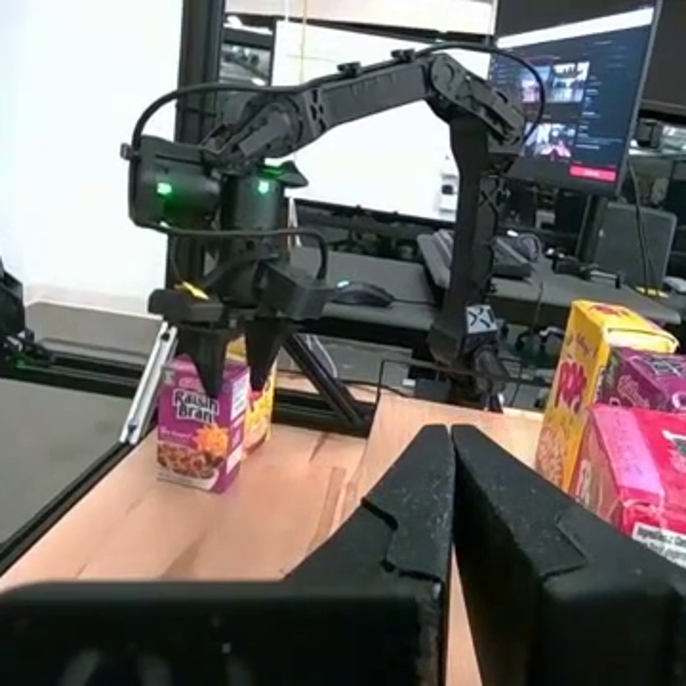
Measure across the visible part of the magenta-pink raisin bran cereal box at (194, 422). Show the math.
True size ≈ 8.0 cm
Edge pixels: (159, 419), (242, 428)
Size in pixels = sqrt((242 - 159)^2 + (428 - 419)^2) = 83 px
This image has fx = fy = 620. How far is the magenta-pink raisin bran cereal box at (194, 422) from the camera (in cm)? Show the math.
Depth = focal length * true size / size in pixels = 620 * 8.0 / 83 = 59.8 cm
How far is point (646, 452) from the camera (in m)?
0.17
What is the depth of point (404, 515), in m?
0.07
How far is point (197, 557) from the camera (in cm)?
51.4
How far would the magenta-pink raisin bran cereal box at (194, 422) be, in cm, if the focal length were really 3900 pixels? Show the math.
Depth = focal length * true size / size in pixels = 3900 * 8.0 / 83 = 375.9 cm
